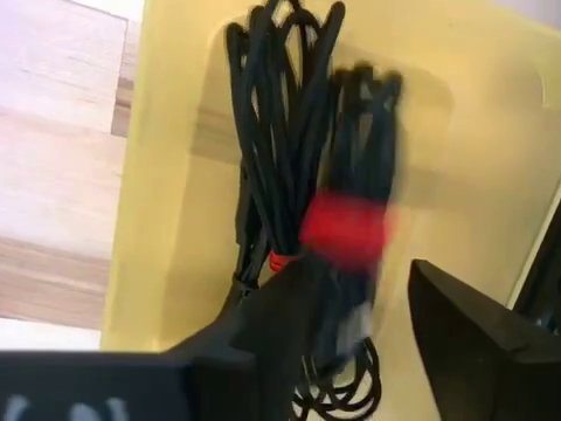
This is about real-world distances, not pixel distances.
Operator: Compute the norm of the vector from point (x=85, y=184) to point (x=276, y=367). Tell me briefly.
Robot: Point (x=85, y=184) and point (x=276, y=367) sit about 13.1 centimeters from each other.
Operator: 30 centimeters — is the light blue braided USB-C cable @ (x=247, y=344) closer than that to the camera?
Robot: The camera can't see the light blue braided USB-C cable from here.
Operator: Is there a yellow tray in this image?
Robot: Yes
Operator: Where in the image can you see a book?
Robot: No book in view, so I can't say.
